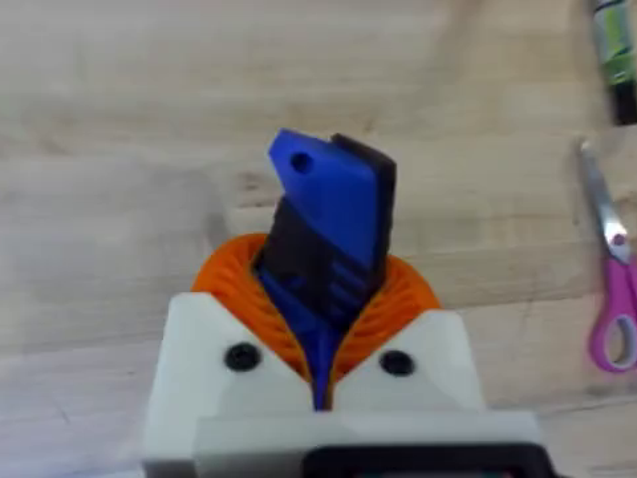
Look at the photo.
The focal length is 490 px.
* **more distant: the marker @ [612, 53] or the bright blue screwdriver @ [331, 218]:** The marker
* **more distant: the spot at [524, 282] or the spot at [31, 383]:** The spot at [524, 282]
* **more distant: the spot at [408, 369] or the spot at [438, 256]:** The spot at [438, 256]
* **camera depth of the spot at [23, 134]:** 34.9 cm
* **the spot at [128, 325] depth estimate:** 35.0 cm
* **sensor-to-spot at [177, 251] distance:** 36.0 cm
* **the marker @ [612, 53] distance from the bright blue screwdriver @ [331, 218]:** 37.7 cm
